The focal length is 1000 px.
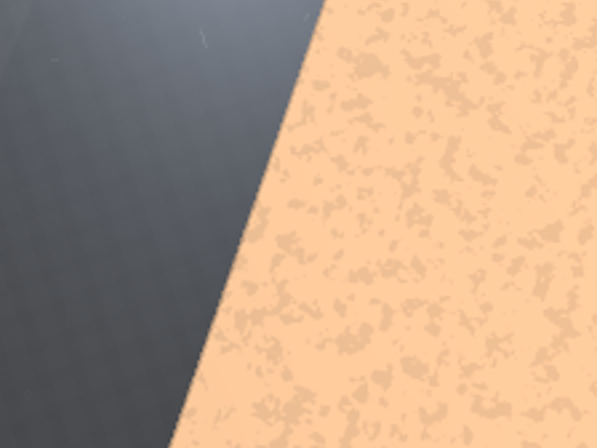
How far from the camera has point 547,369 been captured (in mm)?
193

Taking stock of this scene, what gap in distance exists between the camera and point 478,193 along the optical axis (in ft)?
0.682

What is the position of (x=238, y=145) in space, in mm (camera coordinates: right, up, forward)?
(-17, 22, 294)

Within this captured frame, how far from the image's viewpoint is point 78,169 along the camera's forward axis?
29.7 centimetres

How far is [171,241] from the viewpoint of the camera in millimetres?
286

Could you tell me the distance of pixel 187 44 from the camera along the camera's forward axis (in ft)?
1.008

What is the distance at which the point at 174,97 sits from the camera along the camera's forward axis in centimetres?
30.2

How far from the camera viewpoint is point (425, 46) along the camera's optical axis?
22.1cm

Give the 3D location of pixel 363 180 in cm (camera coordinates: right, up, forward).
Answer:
(1.4, 0.9, 21.2)

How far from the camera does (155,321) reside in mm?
278
